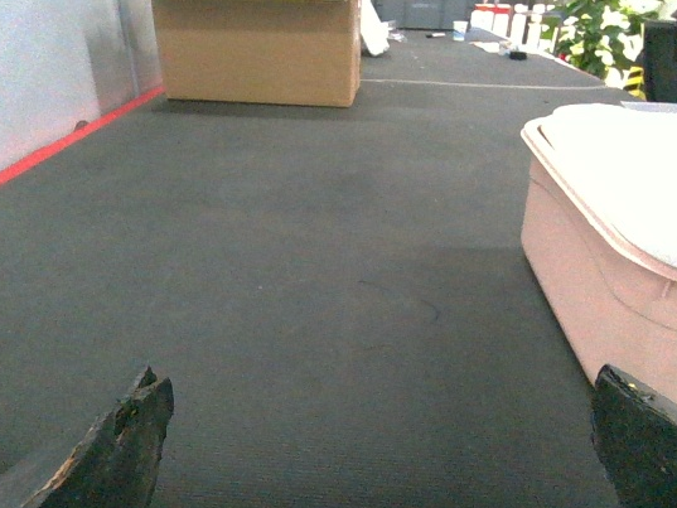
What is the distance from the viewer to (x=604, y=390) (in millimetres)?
97

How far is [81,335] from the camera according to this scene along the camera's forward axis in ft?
1.488

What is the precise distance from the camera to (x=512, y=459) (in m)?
0.348

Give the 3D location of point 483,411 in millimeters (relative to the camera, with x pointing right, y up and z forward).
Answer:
(110, -120, 381)

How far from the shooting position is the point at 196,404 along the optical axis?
15.12 inches

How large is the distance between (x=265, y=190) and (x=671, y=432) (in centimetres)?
70.9

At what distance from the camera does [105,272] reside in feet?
1.797

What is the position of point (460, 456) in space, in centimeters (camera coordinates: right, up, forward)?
(8.5, -14.2, 35.0)

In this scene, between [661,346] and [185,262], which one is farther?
[185,262]

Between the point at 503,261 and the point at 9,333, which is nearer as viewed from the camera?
the point at 9,333

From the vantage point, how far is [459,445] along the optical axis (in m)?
0.356

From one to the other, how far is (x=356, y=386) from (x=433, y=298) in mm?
151

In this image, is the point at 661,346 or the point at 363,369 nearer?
the point at 661,346

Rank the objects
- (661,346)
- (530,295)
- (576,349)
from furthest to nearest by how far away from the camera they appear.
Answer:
(530,295) → (576,349) → (661,346)

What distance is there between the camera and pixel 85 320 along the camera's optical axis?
1.549ft

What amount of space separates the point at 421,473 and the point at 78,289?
388mm

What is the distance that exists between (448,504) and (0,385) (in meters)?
0.355

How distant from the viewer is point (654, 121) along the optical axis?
478mm

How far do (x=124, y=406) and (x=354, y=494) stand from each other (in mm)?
288

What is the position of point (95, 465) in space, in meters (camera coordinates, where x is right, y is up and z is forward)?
(-0.036, -0.032, 0.074)

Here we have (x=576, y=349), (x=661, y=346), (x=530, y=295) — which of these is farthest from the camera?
(x=530, y=295)

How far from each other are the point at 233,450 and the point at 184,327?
0.151 metres

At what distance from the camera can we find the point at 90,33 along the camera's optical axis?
42.29 inches
